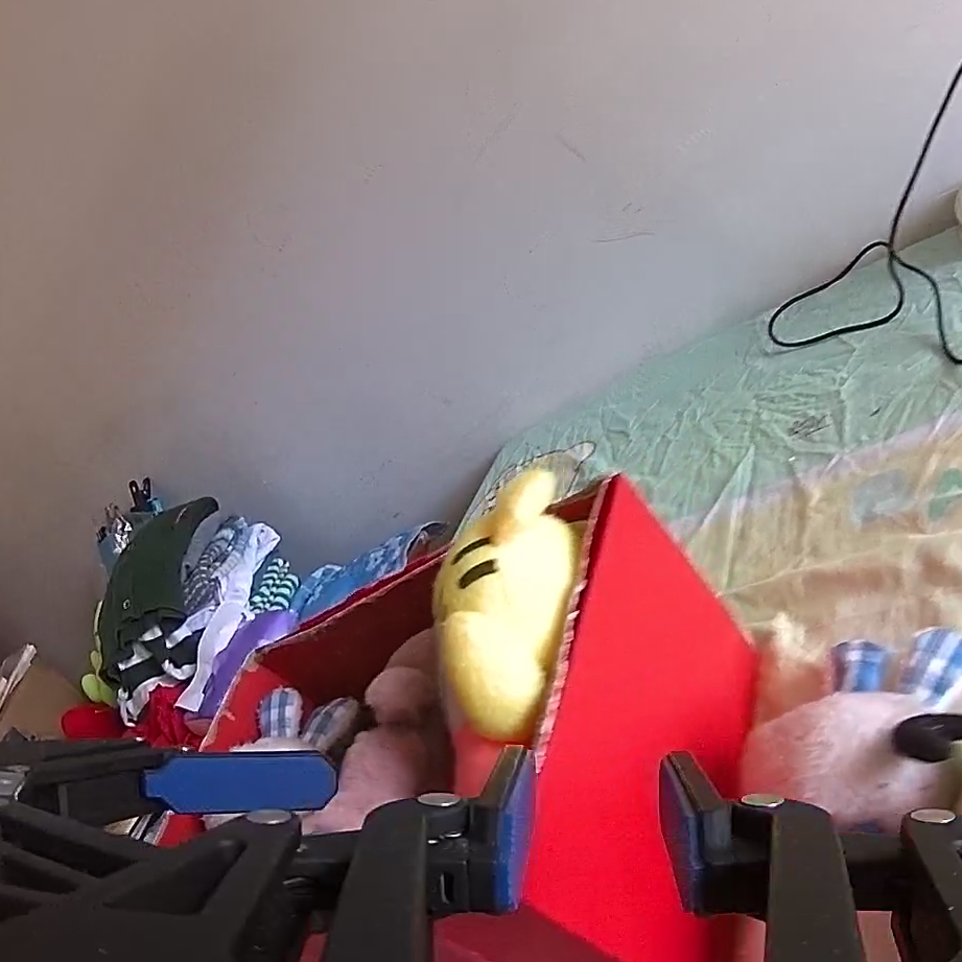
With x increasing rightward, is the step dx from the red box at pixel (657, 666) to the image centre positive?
no
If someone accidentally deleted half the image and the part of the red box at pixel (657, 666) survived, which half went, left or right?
left
